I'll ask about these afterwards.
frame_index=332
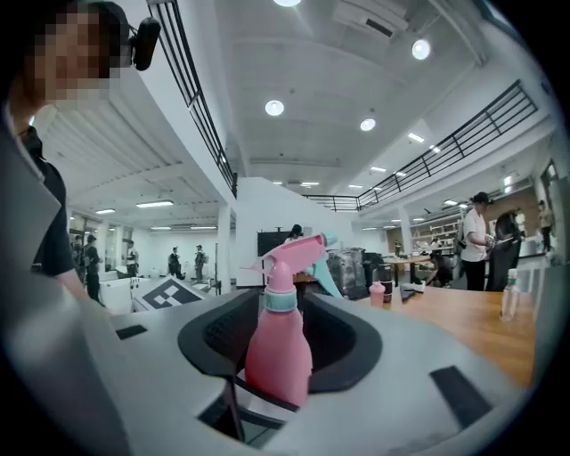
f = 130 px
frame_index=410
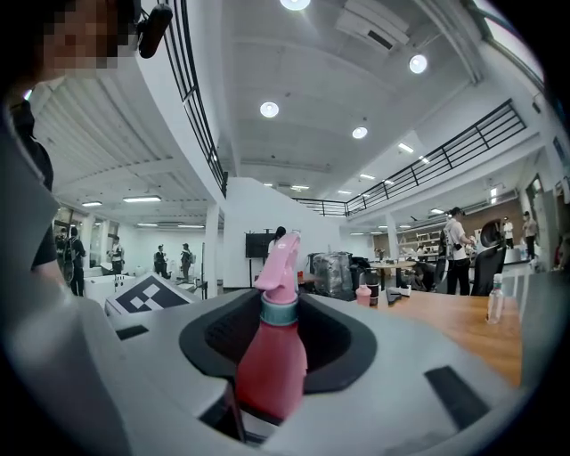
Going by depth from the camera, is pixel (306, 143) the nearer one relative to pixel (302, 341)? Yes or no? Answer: no
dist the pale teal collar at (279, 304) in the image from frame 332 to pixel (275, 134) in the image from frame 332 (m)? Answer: around 4.59 m
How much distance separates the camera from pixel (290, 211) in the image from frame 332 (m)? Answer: around 3.76 m
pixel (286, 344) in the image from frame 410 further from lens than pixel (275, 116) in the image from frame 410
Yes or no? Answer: no
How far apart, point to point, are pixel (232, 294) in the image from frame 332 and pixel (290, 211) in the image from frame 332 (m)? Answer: around 3.71 m
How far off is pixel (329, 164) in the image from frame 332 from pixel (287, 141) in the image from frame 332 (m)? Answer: around 1.99 m
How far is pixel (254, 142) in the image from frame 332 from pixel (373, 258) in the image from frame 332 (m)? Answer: around 4.66 m
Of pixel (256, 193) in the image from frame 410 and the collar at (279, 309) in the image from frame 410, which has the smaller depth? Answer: the collar at (279, 309) in the image from frame 410
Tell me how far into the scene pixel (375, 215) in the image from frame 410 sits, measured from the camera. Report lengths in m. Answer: around 4.08 m
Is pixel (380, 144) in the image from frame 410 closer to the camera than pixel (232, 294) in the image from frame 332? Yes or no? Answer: no
